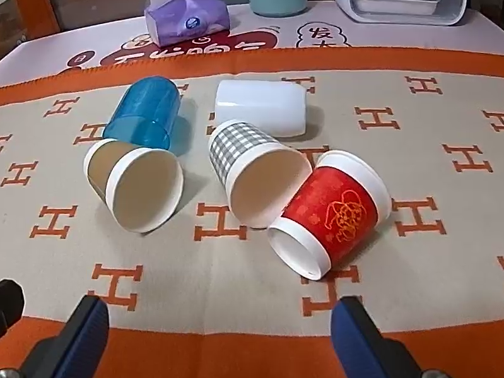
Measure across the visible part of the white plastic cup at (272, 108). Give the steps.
Physical size ≈ 9.0 cm
Opposite edges: (214, 105), (306, 111)
Size in the image = √((306 - 214)² + (111 - 105)²) = 92 px
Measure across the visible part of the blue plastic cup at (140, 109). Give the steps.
Physical size ≈ 6.4 cm
Opposite edges: (118, 104), (176, 117)
Size in the image = √((176 - 118)² + (117 - 104)²) = 59 px
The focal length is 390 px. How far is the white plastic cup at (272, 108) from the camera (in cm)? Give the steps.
Distance from the camera = focal length · physical size / size in the image = 390 · 9.0 / 92 = 38.2 cm
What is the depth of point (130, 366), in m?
0.250
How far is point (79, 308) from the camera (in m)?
0.105
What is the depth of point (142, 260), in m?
0.317
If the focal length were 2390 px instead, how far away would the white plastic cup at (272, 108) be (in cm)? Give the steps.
Distance from the camera = focal length · physical size / size in the image = 2390 · 9.0 / 92 = 233.8 cm
